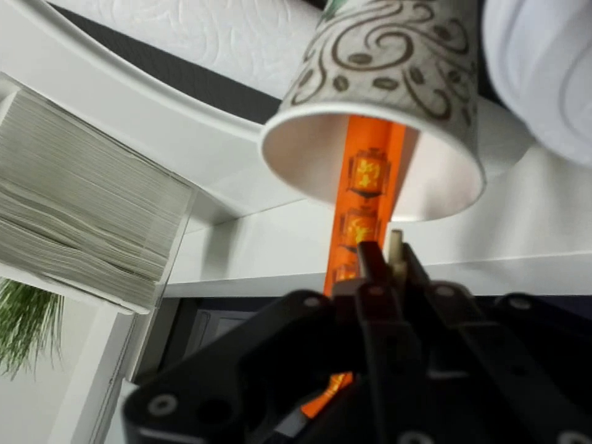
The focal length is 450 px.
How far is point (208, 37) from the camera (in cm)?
22.7
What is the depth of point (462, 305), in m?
0.121
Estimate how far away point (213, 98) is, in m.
0.363
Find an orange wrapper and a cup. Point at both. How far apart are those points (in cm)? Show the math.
Orange wrapper: at (375, 136), depth ≈ 20.6 cm
Cup: at (389, 69), depth ≈ 15.0 cm
Offset in the image plane ≈ 1.2 cm
Depth offset = 20.6 - 15.0 = 5.6 cm
Distance = √(offset in the image plane² + depth offset²) = √(1.2² + 5.6²) = 5.7 cm
